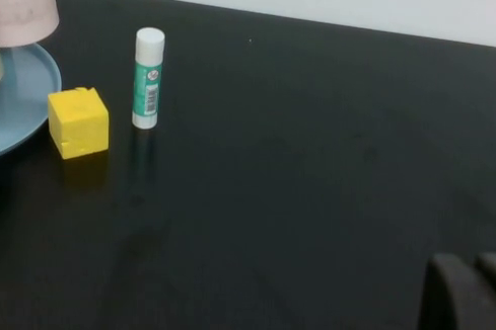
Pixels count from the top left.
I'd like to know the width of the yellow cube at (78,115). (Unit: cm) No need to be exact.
4 cm

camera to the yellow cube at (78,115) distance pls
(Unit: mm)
368 mm

